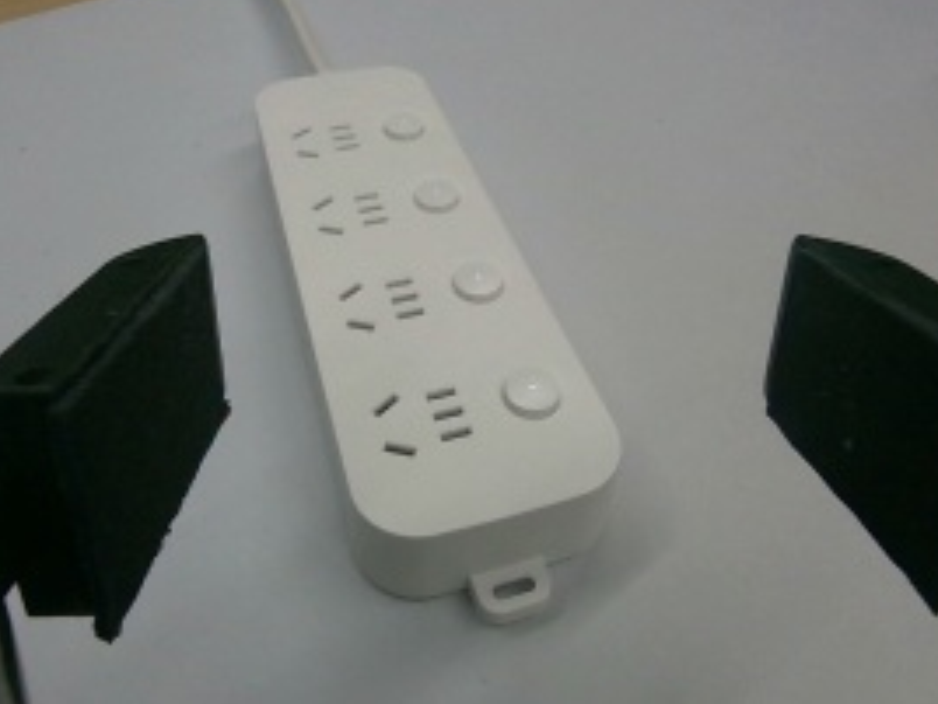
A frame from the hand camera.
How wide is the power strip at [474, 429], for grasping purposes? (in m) 0.067
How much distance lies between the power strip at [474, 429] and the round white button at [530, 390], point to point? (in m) 0.018
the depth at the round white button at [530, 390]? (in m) 0.194
